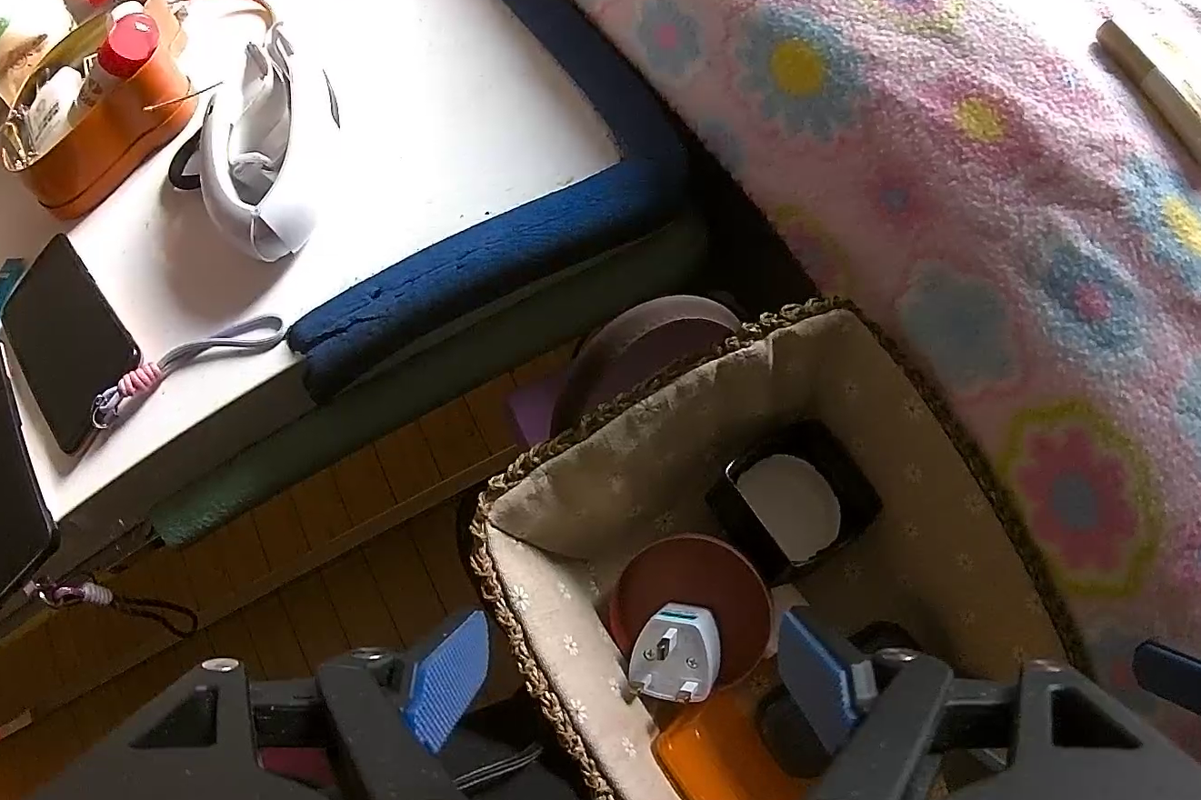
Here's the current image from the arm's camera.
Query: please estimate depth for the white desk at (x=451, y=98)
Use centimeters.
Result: I'd say 33.5 cm.
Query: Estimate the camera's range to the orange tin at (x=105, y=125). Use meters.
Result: 0.286 m.
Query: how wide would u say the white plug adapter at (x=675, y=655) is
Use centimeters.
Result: Somewhere near 3.8 cm.
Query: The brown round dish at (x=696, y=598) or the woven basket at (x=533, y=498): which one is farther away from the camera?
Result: The brown round dish lies farther out.
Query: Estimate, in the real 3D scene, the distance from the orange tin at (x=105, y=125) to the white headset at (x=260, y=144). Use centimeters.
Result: Just about 13.7 cm.
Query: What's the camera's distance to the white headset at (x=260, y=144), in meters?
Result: Roughly 0.294 m from the viewpoint.
